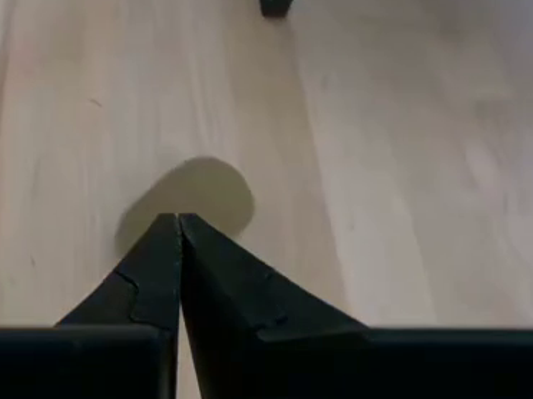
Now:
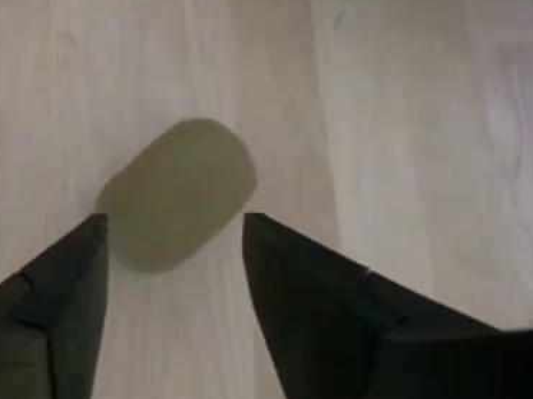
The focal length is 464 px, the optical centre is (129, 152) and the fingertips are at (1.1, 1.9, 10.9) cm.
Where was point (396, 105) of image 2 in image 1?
[383, 152]
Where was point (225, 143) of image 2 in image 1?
[224, 171]
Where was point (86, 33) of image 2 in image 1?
[110, 100]
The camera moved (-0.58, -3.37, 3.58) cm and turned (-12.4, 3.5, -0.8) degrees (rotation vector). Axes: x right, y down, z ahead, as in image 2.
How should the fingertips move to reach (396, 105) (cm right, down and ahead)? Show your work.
In image 1: (383, 152)
Lens distortion: small
Without the rotation = (383, 152) rotated by (12.4, -3.5, 0.8) degrees = (353, 55)
Parallax in y = 55 - 105 = -50 px
Pixels from centre = 55 - 152 = -97 px
Depth = (focal length · move down - pixels from centre · move ahead) / parallax = (464 · (-3.37) - (-97) · 3.58) / (-50) = (-1563.68 - (-347.26)) / (-50) = -1216.42 / (-50) = 24.3 cm
Right of the camera = (x - centre x) · depth / focal length = (396 - 129) · 24.3 / 464 = 14.0 cm
Down from the camera = (y - centre y) · depth / focal length = (105 - 152) · 24.3 / 464 = -2.5 cm
From the fingertips = (right, down, depth) - fingertips = (14.0, -2.5, 24.3) - (1.1, 1.9, 10.9) = (12.9, -4.4, 13.4) cm
Between the fingers? no
